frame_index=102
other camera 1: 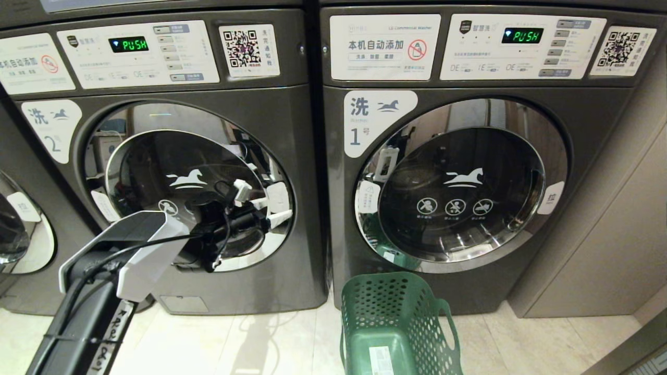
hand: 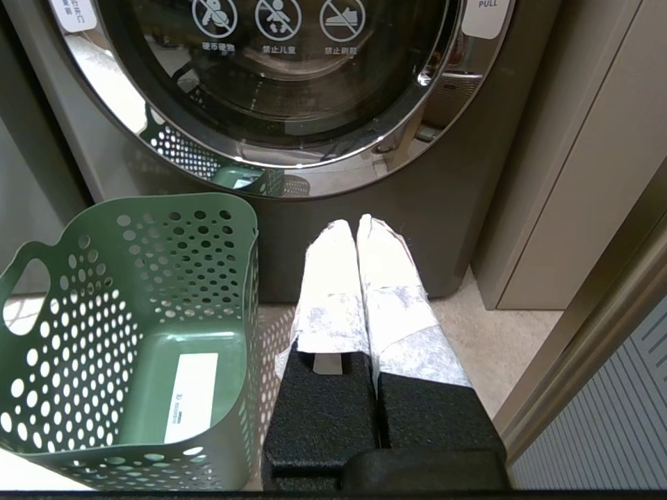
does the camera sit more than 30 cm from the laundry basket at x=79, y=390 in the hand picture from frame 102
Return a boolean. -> True
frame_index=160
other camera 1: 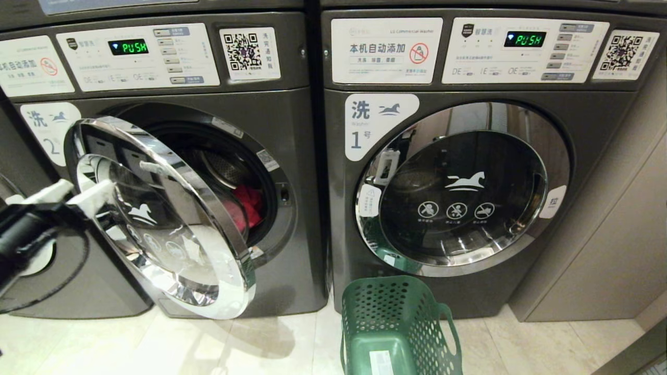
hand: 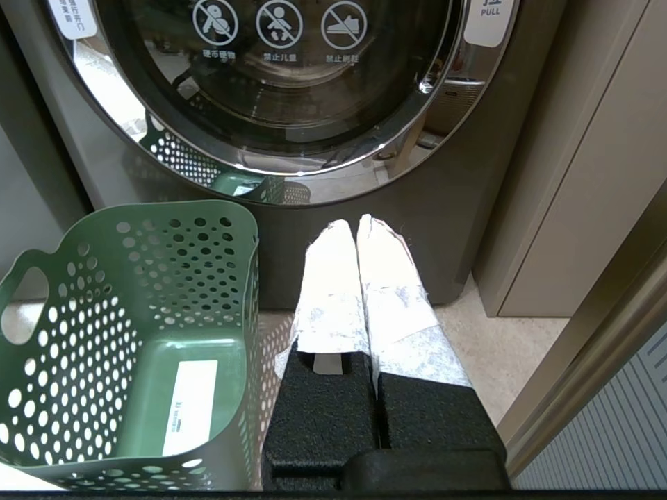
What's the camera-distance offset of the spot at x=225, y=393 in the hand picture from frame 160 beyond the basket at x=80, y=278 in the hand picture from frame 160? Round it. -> Approx. 14 cm.
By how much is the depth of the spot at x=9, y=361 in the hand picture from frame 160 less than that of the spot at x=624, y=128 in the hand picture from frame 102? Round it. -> 13 cm.
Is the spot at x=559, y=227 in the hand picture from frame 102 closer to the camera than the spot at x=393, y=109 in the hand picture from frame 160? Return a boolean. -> False
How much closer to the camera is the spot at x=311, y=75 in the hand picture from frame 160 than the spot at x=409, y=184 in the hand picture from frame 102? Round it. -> 14 cm.
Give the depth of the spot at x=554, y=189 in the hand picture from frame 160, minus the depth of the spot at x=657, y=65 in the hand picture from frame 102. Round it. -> 13 cm.
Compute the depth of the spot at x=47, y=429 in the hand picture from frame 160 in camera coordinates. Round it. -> Approx. 53 cm.
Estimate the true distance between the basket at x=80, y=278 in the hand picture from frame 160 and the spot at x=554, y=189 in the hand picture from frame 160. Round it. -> Approx. 70 cm.
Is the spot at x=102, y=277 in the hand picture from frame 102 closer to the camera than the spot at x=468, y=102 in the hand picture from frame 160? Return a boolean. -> False
